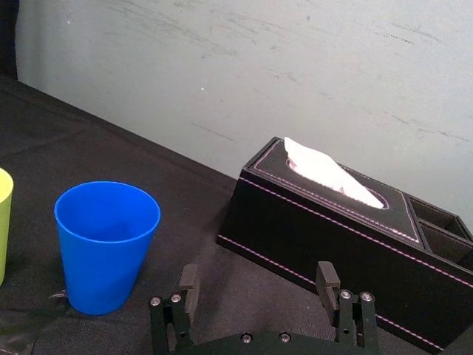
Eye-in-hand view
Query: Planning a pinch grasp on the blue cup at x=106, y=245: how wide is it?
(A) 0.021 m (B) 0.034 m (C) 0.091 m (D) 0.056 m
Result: (D) 0.056 m
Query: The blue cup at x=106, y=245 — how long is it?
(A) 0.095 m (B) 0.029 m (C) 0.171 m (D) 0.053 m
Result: (A) 0.095 m
